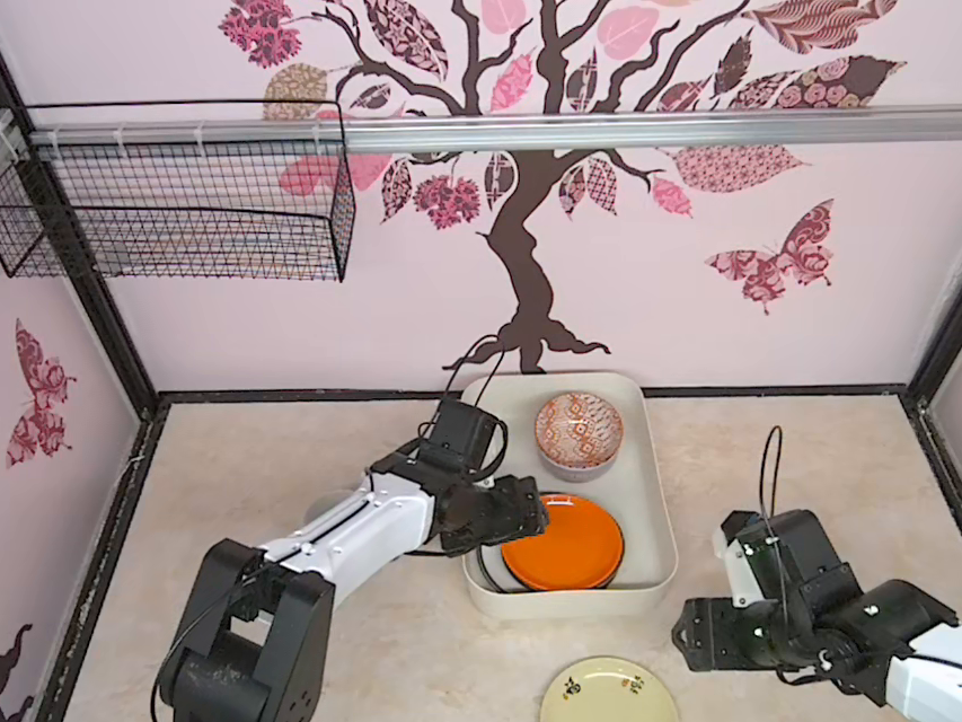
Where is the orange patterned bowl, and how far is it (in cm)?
(579, 436), 112.8 cm
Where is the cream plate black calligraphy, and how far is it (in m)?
(608, 720), 0.904 m
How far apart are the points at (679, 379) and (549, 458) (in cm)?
32.0
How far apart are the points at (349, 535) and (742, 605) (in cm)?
36.9
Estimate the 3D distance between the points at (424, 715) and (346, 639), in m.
0.138
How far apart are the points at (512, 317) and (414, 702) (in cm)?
56.1
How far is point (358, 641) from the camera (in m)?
0.981
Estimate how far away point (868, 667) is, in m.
0.578
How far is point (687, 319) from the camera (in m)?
1.206
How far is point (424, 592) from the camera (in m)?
1.021
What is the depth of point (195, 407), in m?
1.234
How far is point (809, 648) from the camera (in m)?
0.611
